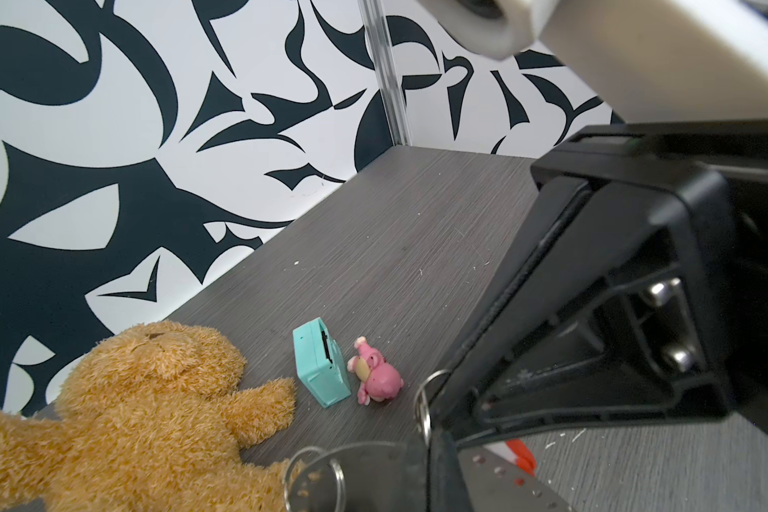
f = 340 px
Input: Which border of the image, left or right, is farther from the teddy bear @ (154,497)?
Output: right
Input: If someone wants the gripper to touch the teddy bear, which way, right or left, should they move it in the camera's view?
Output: left
